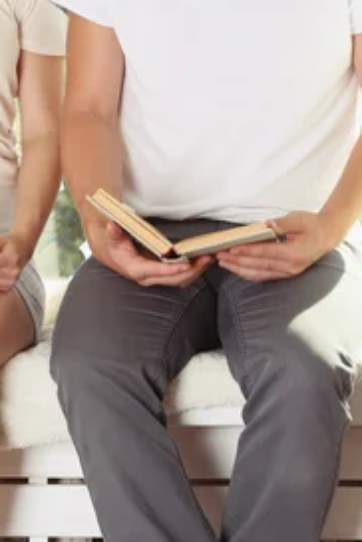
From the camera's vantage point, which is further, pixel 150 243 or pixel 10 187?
pixel 10 187

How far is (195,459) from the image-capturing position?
2.17 m

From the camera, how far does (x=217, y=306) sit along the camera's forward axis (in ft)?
7.19

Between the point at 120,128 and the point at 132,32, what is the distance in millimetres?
148

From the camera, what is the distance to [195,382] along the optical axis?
2120 millimetres

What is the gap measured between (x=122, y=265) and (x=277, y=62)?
42 centimetres

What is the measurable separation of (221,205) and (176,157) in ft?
0.33

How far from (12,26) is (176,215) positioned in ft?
1.32

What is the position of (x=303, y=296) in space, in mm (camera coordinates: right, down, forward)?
(163, 34, 2104)

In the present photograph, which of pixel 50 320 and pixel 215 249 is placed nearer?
pixel 215 249

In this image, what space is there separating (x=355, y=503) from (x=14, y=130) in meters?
0.85

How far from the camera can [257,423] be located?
6.49ft

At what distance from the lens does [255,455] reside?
6.45 feet

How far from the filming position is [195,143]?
7.59 ft

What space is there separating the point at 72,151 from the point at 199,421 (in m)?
0.45

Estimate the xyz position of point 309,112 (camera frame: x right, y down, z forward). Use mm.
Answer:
(187, -233, 2303)

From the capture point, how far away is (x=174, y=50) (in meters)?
2.31

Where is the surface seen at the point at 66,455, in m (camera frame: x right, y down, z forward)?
(-0.16, 0.25, 2.16)

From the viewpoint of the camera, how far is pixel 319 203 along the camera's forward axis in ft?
7.64

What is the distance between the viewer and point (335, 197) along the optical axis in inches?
87.2
